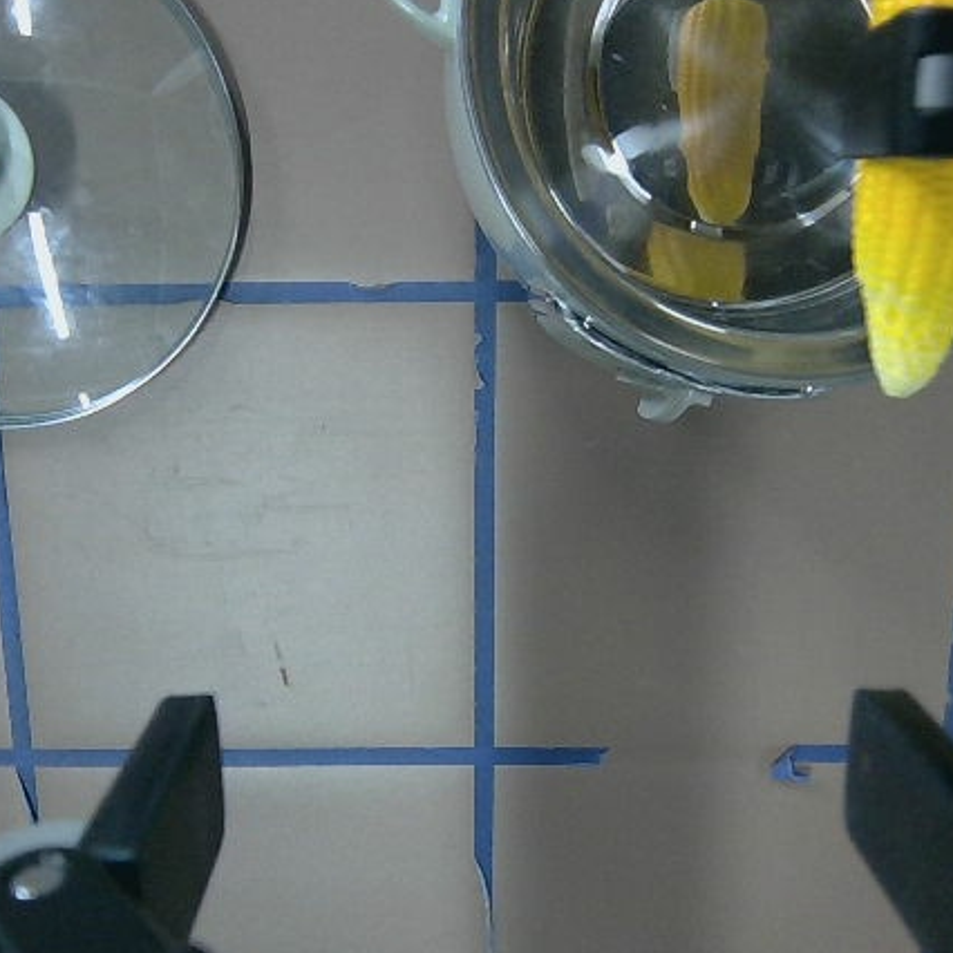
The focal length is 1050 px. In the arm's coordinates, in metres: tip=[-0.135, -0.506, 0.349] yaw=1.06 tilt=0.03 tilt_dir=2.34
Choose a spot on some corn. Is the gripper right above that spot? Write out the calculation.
Corn: at (719, 57)
Spot straight below the gripper: (491, 418)
Offset right in the picture ≈ 0.096 m
Offset up in the picture ≈ 0.156 m
Picture right, in the arm's axes = (cos(yaw), sin(yaw)) = (cos(1.06), sin(1.06)) = (0.489, 0.872)
Picture up, in the arm's axes = (-sin(yaw), cos(yaw)) = (-0.872, 0.489)
Move = offset right * picture right + offset up * picture up = 0.096 * (0.489, 0.872) + 0.156 * (-0.872, 0.489) = (-0.089, 0.160) m
Target = tip + move = (-0.135, -0.506) + (-0.089, 0.160) = (-0.224, -0.346) m
Length of the move = sqrt((-0.089)^2 + 0.160^2) = 0.183 m
Lined up (within 0.02 m)? 0.183 >= 0.02, so no
